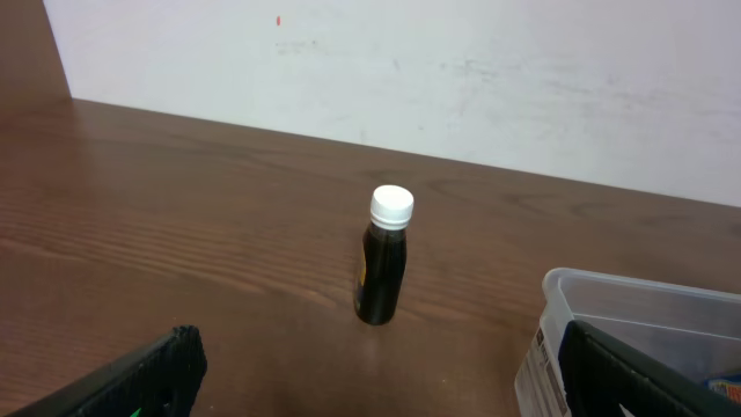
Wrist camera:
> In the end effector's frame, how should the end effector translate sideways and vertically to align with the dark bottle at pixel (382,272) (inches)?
Right: 0.3 in; down: 3.7 in
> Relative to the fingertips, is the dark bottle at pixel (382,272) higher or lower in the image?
Higher
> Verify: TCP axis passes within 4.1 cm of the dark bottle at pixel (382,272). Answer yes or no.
No
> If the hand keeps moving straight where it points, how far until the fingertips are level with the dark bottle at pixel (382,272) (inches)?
About 6.3 in
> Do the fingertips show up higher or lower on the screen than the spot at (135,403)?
Higher
